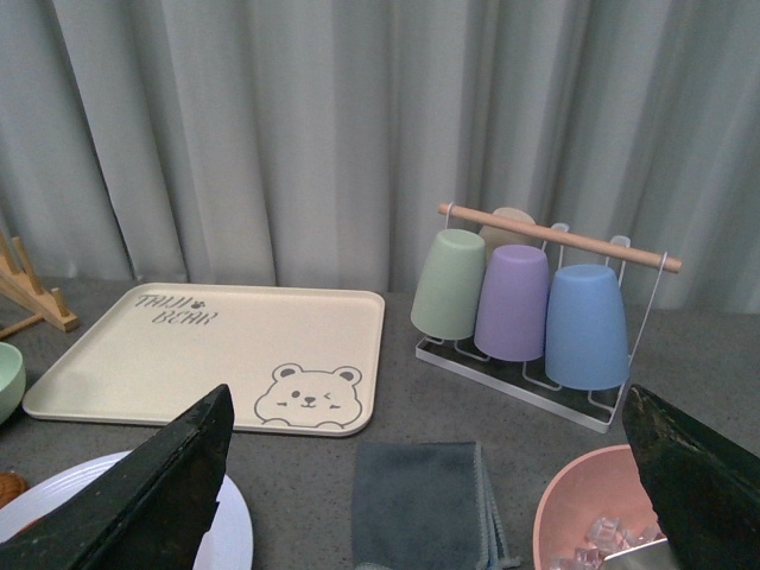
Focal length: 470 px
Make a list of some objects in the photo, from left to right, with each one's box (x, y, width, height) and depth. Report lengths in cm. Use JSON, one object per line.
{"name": "white plate", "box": [0, 452, 253, 118], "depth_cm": 34.8}
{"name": "green cup", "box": [0, 342, 26, 82], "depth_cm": 50.5}
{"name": "wooden dish rack", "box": [0, 232, 80, 108], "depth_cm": 65.5}
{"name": "beige bear tray", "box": [24, 284, 361, 153], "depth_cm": 57.7}
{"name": "dark gray cloth", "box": [352, 443, 168, 127], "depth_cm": 39.9}
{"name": "green cup", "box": [411, 228, 75, 112], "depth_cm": 51.3}
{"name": "cup drying rack", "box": [416, 203, 266, 230], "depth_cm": 49.9}
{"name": "purple cup", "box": [474, 245, 76, 117], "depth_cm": 47.7}
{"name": "blue cup", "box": [545, 265, 84, 126], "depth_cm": 44.1}
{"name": "clear ice cube", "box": [587, 517, 35, 36], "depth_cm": 35.0}

